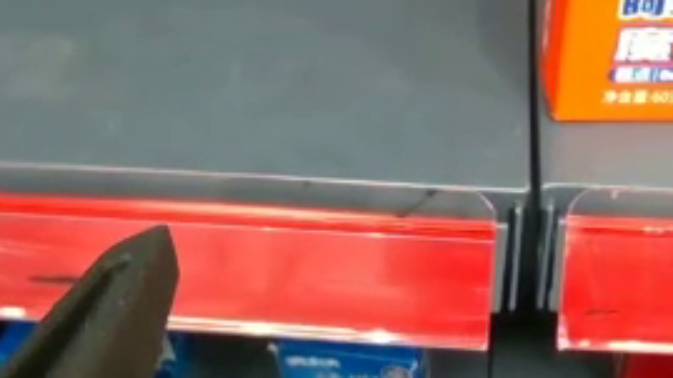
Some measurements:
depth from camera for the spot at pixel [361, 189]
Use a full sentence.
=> The camera sees the spot at pixel [361, 189] at a depth of 23.9 cm.
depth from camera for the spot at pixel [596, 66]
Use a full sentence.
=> The camera sees the spot at pixel [596, 66] at a depth of 23.2 cm.
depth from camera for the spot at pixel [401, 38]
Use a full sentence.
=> The camera sees the spot at pixel [401, 38] at a depth of 28.8 cm.
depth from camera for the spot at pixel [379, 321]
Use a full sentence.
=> The camera sees the spot at pixel [379, 321] at a depth of 24.6 cm.
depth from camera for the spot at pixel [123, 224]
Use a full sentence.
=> The camera sees the spot at pixel [123, 224] at a depth of 24.7 cm.
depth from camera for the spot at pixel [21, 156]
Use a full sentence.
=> The camera sees the spot at pixel [21, 156] at a depth of 26.3 cm.
